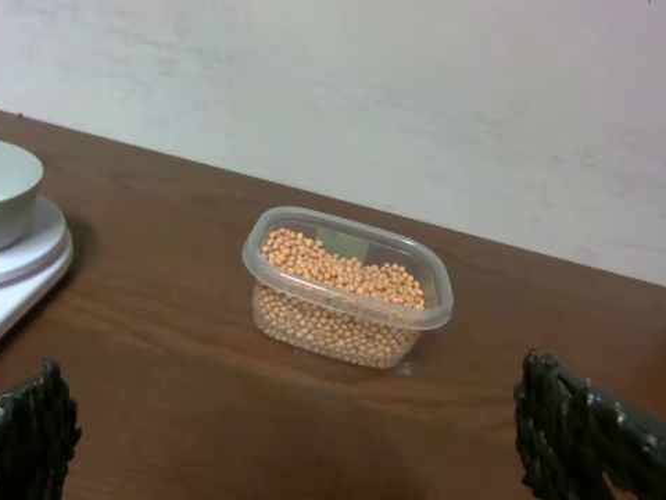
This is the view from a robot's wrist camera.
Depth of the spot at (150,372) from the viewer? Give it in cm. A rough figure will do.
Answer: That's 29 cm.
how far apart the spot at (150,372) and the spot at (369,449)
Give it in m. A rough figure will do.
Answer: My estimate is 0.15 m.
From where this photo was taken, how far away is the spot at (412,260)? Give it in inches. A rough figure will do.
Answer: About 16 in from the camera.
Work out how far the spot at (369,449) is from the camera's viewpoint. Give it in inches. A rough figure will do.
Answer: 11 in or so.
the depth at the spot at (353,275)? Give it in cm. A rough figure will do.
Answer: The spot at (353,275) sits about 37 cm away.
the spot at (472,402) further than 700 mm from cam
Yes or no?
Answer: No
